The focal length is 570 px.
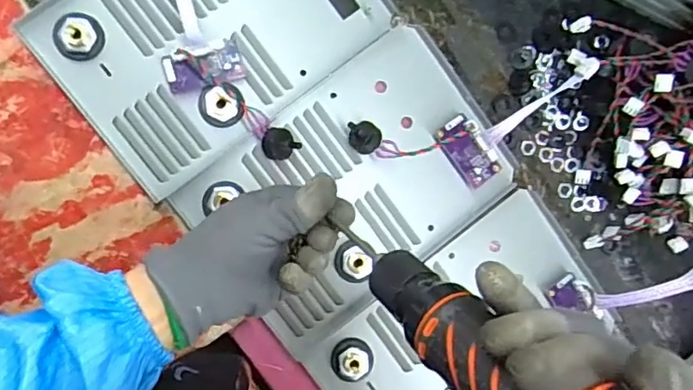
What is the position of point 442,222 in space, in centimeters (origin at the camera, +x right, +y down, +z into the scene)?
(8.8, 2.5, 52.5)

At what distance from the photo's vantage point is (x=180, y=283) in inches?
13.71

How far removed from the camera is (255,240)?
363mm

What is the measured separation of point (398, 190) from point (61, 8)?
0.319 metres

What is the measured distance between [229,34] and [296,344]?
27.6cm

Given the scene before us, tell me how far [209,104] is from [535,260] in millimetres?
330

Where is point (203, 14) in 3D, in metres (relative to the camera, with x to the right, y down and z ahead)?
(-0.121, -0.154, 0.486)

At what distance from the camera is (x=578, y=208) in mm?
552

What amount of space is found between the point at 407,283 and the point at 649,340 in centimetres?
41.2

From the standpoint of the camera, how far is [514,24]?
0.532 meters

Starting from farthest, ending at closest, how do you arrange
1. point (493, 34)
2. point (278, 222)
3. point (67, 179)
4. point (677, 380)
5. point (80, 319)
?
point (493, 34) > point (67, 179) > point (278, 222) > point (80, 319) > point (677, 380)

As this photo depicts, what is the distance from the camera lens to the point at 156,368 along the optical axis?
1.161ft

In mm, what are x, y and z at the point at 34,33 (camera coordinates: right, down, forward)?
(-250, -129, 459)

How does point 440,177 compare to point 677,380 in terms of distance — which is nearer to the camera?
point 677,380

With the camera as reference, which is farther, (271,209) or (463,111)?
(463,111)

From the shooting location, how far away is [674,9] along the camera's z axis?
514mm

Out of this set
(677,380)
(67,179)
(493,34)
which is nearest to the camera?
(677,380)

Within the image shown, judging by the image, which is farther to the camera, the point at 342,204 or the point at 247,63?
the point at 247,63

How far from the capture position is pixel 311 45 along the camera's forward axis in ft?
1.657

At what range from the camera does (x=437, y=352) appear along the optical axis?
0.839ft

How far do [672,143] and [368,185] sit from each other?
264 mm

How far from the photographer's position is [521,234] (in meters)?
0.540

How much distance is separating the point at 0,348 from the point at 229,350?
22.4 centimetres
